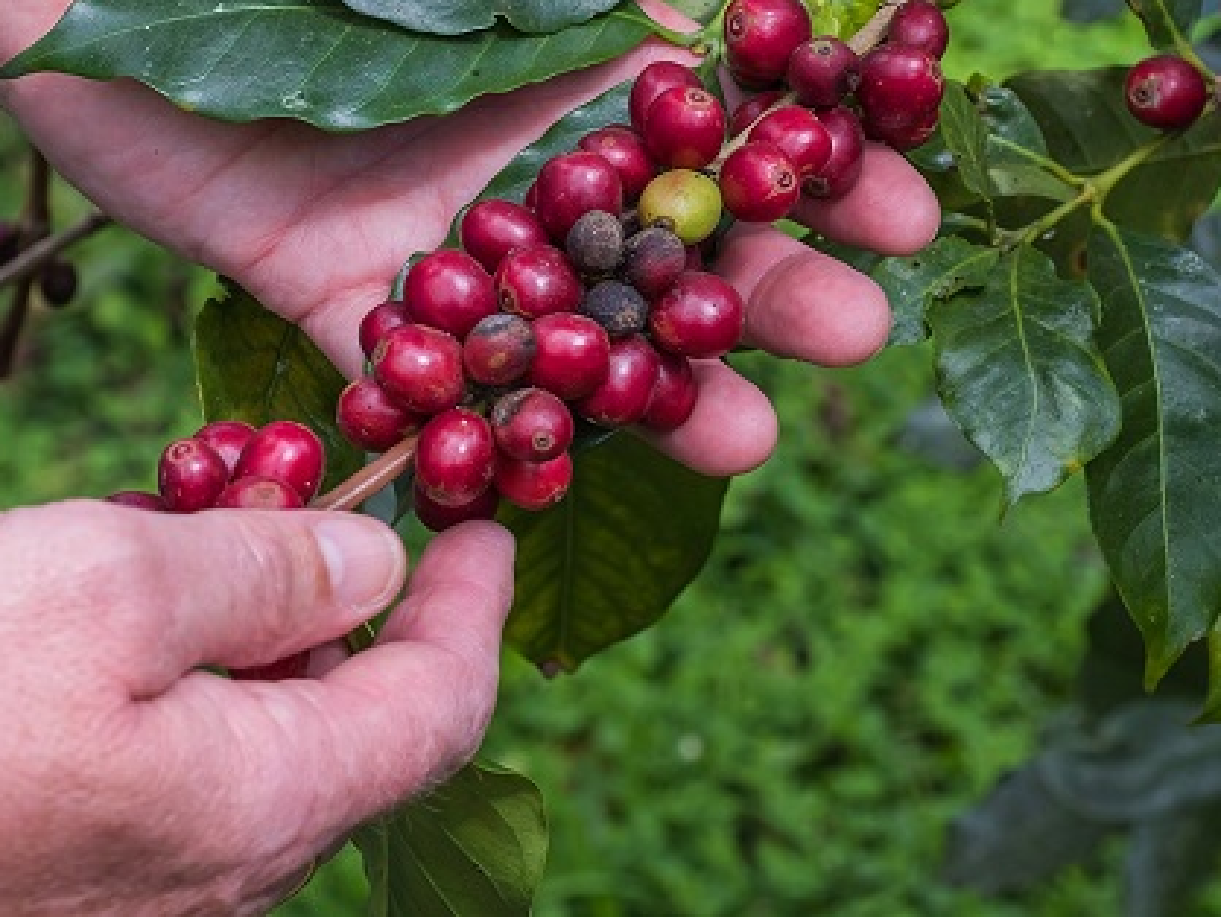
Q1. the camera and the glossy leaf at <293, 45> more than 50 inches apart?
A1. no

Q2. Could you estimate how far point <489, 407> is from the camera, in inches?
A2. 20.9 inches

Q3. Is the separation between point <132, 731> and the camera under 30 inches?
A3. yes

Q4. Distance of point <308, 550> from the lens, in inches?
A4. 19.9 inches

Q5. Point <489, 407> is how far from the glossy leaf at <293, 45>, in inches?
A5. 3.1 inches

